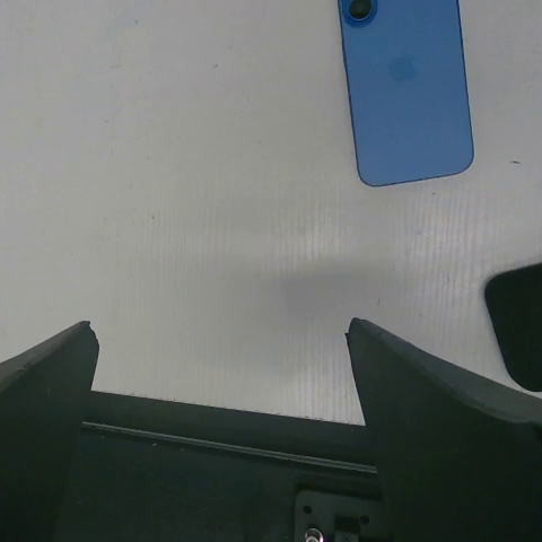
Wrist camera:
The phone near (401, 44) — how far ahead of the fingertips along the approach axis? Answer in meters. A rough figure will do. Digits only.
0.21

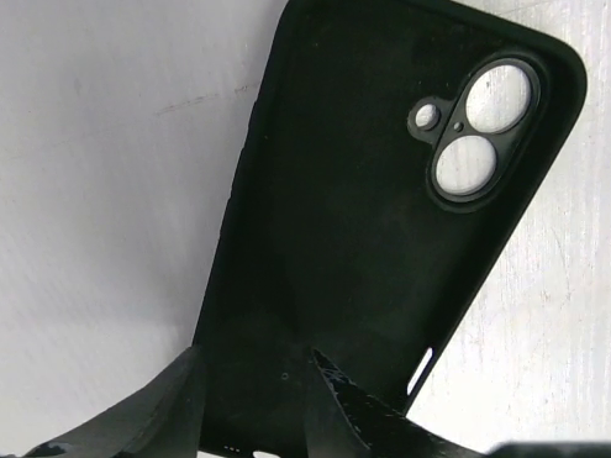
The black phone case near (346, 262) — how far ahead of the fingertips along the approach axis? Answer in meters. A rough figure will do. Digits only.
0.02

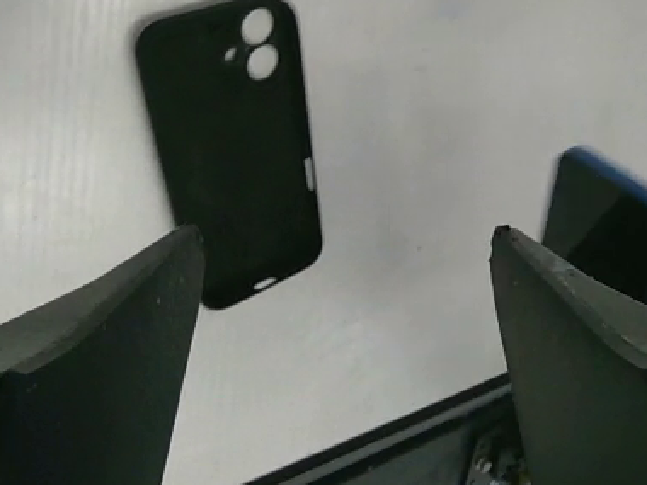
The phone near (218, 63) — how far ahead of the fingertips along the approach axis? Answer in meters. A rough figure will do. Digits only.
0.14

